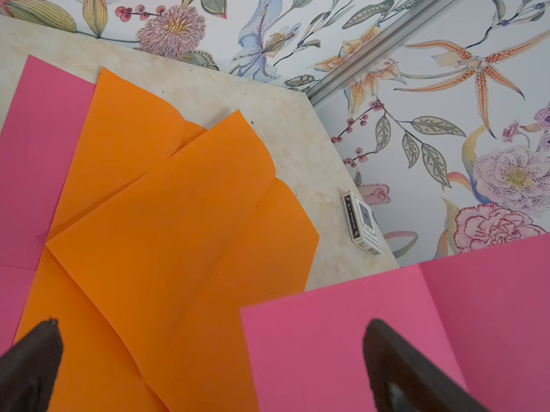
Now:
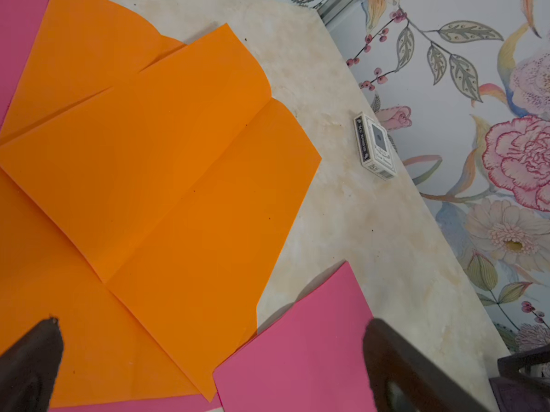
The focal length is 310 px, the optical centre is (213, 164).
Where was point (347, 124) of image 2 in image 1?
[337, 202]
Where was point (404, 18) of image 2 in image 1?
[381, 108]
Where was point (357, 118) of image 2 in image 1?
[345, 196]
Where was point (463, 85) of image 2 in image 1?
[434, 171]
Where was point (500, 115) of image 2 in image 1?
[467, 200]
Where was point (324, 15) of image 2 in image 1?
[311, 97]
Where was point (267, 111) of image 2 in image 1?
[273, 192]
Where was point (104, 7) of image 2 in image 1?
[139, 95]
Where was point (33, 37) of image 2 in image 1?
[81, 125]
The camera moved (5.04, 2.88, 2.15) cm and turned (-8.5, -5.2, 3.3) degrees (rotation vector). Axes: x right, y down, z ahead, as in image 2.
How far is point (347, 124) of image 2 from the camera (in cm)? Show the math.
In image 1: (337, 202)
Lens distortion: small
Corrected for the turn = (337, 202) rotated by (8.5, 5.2, -3.3) degrees = (371, 148)
Disparity in x = 371 - 347 = 24 px
Pixels from centre = 371 - 213 = 158 px
Depth = (focal length * move right - pixels from centre * move ahead) / disparity = (310 * 5.04 - 158 * 2.15) / 24 = (1562.4 - 339.7) / 24 = 1222.7 / 24 = 50.9 cm
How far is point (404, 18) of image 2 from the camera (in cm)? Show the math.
In image 1: (381, 108)
Lens distortion: small, but non-square pixels can throw off triangulation
Depth ≈ 59.4 cm
